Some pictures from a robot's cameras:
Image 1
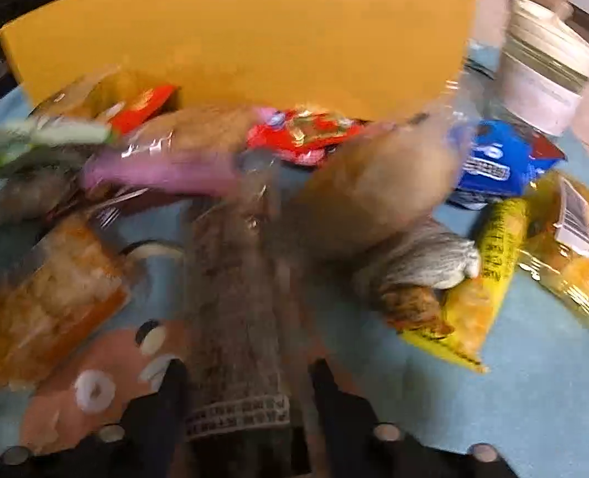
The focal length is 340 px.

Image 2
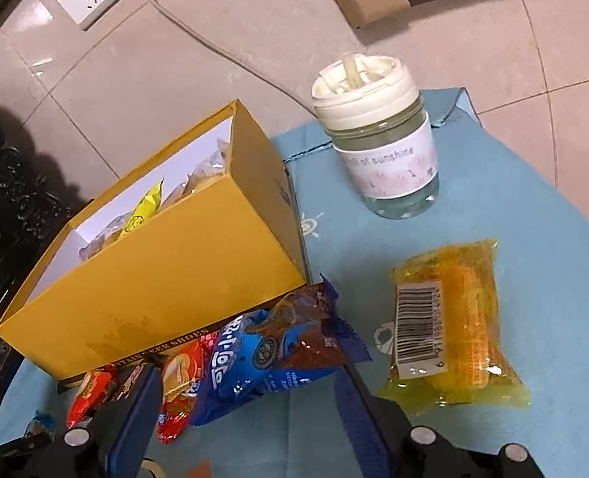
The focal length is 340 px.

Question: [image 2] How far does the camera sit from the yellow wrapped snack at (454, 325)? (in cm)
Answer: 14.0 cm

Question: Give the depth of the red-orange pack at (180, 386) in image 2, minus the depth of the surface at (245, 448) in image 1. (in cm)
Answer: 12.8 cm

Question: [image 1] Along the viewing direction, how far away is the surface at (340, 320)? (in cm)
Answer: 14.1 cm

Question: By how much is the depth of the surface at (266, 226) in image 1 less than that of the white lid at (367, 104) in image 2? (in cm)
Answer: 8.1 cm

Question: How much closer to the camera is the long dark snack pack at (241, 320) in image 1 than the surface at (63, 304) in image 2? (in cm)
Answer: 12.9 cm

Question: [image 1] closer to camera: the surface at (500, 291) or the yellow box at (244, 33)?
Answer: the surface at (500, 291)

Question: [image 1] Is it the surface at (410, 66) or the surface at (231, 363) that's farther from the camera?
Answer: the surface at (410, 66)

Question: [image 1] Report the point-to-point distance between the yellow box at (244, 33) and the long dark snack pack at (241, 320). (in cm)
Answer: 16.0 cm

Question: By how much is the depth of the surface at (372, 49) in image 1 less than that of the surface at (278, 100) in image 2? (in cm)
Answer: 33.0 cm

